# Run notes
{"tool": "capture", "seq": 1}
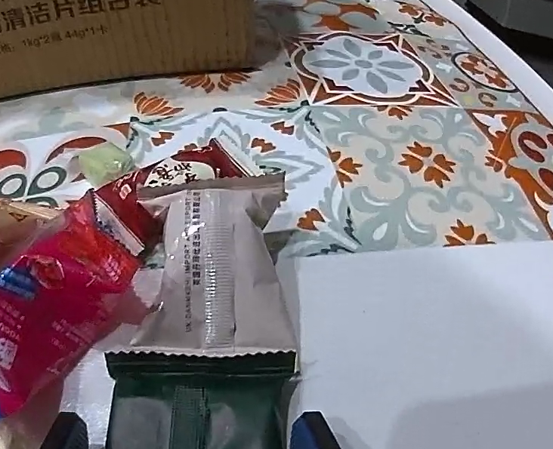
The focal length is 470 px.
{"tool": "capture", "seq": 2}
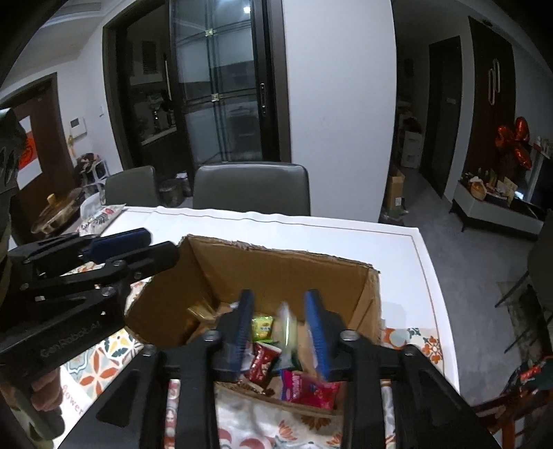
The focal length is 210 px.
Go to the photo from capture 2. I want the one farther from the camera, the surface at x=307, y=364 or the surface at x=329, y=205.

The surface at x=329, y=205 is further away.

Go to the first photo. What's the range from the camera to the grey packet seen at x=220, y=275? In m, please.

Roughly 0.135 meters from the viewpoint.

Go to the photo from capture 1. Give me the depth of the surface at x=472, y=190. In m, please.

I'd estimate 0.198 meters.

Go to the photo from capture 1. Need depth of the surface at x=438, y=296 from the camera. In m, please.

Looks like 0.158 meters.

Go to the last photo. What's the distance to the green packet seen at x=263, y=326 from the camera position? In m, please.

Close to 0.297 meters.

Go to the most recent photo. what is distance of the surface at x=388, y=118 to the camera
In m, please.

Somewhere near 0.921 meters.

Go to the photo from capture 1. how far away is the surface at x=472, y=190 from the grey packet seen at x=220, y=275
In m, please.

0.127 meters

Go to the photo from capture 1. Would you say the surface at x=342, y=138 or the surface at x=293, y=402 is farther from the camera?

That would be the surface at x=342, y=138.

